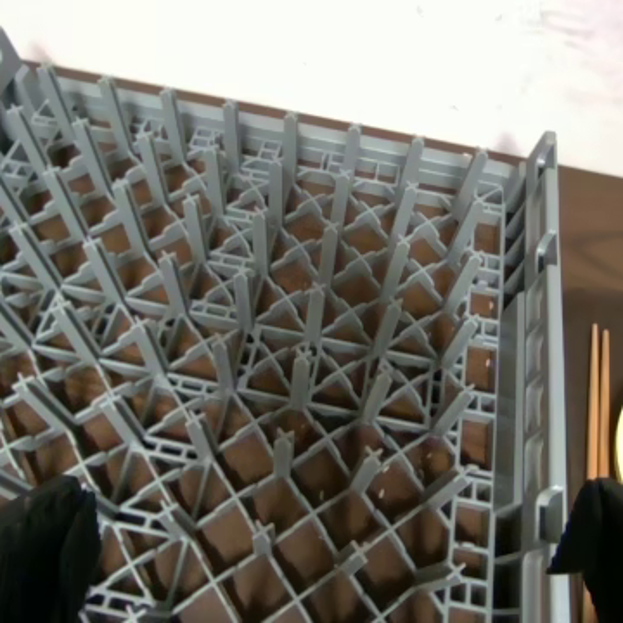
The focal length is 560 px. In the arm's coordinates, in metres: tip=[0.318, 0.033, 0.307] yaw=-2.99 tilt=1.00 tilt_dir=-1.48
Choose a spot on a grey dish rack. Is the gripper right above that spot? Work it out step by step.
Grey dish rack: pixel (196, 303)
Where the gripper would land: (278, 611)
Error right in the image ≈ -0.078 m
Error up in the image ≈ 0.219 m
Image right, in the arm's axes = (cos(yaw), sin(yaw)) = (cos(-2.99), sin(-2.99)) = (-0.989, -0.151)
Image up, in the arm's axes = (-sin(yaw), cos(yaw)) = (0.151, -0.989)
Move = error right · image right + error up · image up = -0.078 · (-0.989, -0.151) + 0.219 · (0.151, -0.989) = (0.110, -0.205) m
New position = tip + move = (0.318, 0.033) + (0.110, -0.205) = (0.428, -0.172) m
Distance to move = √(0.110² + (-0.205)²) = 0.233 m
Lined up (within 0.02 m)? 0.233 ≥ 0.02, so no
